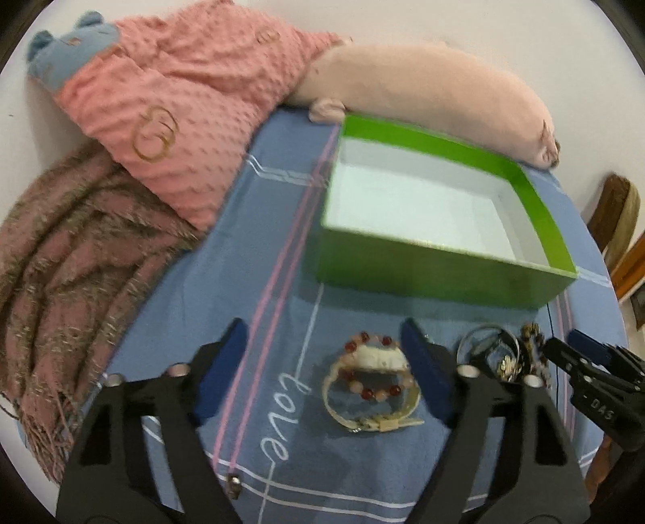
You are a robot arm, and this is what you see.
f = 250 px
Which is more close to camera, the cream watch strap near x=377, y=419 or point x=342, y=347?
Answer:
the cream watch strap near x=377, y=419
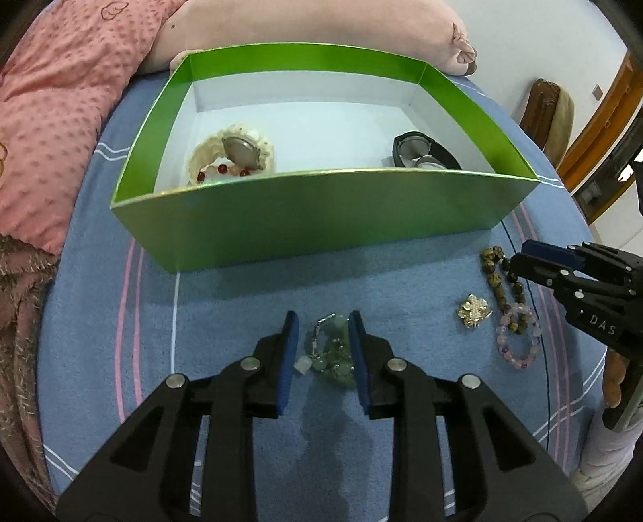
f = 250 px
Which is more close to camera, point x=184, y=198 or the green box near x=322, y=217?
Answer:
point x=184, y=198
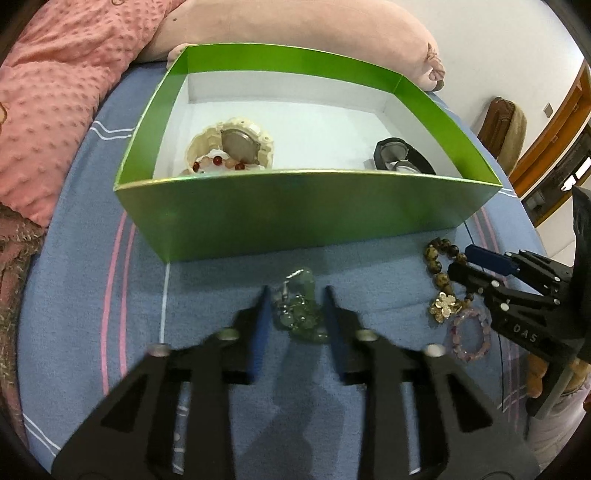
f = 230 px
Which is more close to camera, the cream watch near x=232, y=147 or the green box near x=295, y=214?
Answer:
the green box
